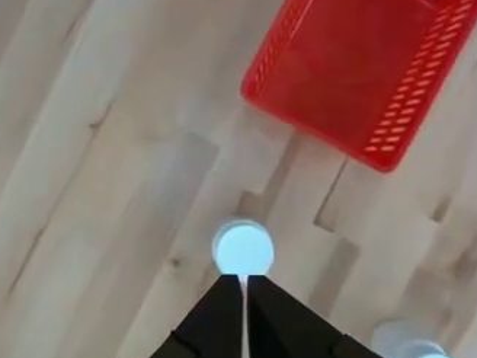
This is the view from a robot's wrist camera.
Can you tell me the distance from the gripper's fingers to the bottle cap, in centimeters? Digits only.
18.8
